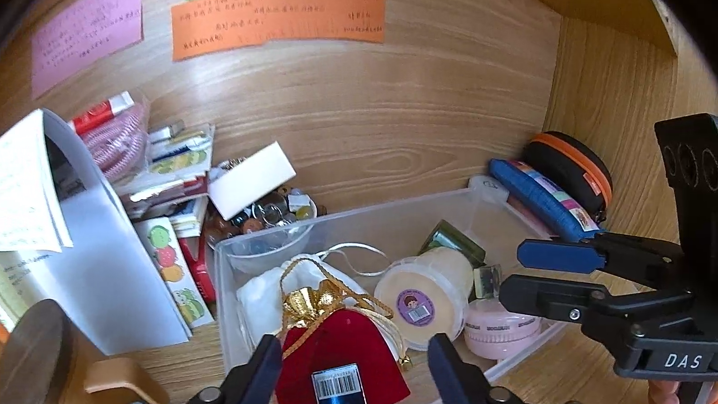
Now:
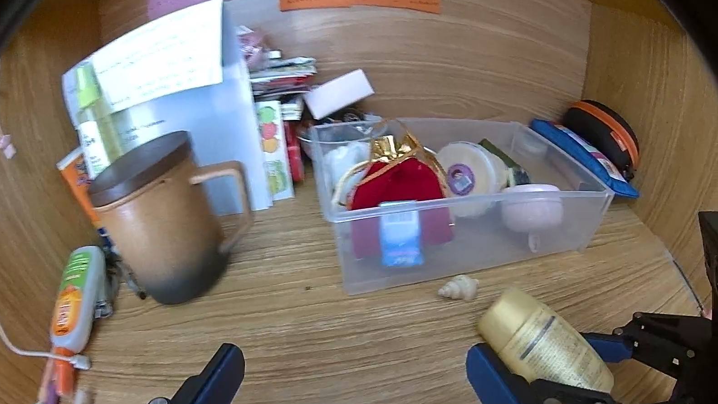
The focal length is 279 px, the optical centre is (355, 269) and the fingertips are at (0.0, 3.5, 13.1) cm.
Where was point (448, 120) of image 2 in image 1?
[393, 205]
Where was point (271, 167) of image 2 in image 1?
[179, 296]
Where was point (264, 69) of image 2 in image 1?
[145, 169]
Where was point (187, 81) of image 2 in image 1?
[41, 241]
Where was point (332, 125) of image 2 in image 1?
[242, 237]
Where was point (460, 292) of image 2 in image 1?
out of view
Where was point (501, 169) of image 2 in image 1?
[465, 277]
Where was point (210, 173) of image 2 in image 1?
[104, 384]
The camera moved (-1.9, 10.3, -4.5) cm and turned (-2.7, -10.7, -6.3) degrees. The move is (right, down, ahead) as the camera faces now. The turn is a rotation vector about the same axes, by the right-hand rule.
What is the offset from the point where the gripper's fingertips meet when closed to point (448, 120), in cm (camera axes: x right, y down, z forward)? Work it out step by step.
Match in image 1: (393, 205)
Lens distortion: too large to triangulate
Depth by eye ~ 26.0 cm
Right of the camera ~ 10.1 cm
Down from the camera ~ -16.1 cm
From the fingertips = (right, down, depth) - fingertips = (10.1, -16.1, 26.0) - (0.0, 3.5, 13.1) = (10.1, -19.6, 12.9) cm
Between the fingers? no
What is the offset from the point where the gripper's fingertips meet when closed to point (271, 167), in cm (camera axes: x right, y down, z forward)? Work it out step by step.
Match in image 1: (179, 296)
Lens distortion: too large to triangulate
Depth by eye ~ 26.1 cm
Right of the camera ~ -8.6 cm
Down from the camera ~ -10.3 cm
From the fingertips = (right, down, depth) - fingertips = (-8.6, -10.3, 26.1) - (0.0, 3.5, 13.1) = (-8.6, -13.8, 13.0) cm
Between the fingers? no
